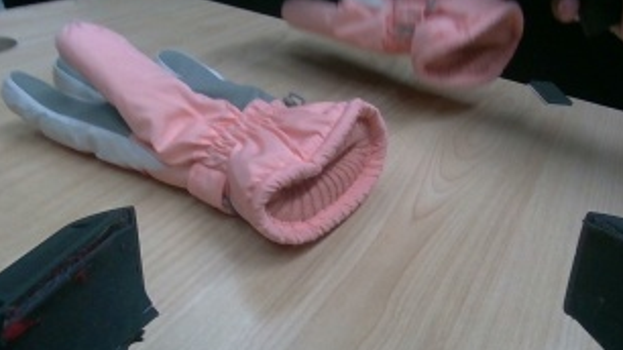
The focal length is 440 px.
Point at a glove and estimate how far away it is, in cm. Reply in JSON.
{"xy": [279, 163], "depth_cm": 18.6}
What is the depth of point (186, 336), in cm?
16.3
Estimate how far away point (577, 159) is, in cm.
29.1
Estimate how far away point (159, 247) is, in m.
0.198
